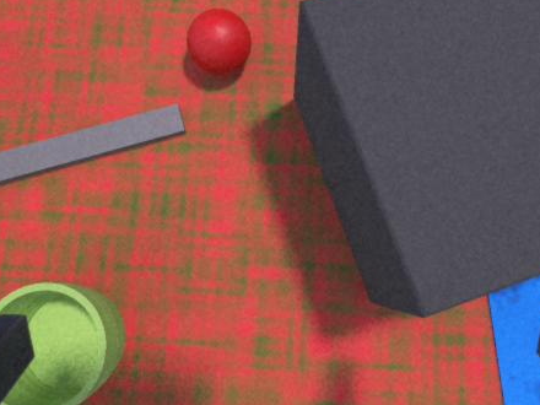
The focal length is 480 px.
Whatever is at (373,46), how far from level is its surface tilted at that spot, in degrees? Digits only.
0

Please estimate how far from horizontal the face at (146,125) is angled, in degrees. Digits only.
0

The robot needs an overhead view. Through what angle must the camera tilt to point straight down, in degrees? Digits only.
9

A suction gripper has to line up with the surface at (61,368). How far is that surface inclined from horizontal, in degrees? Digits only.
0

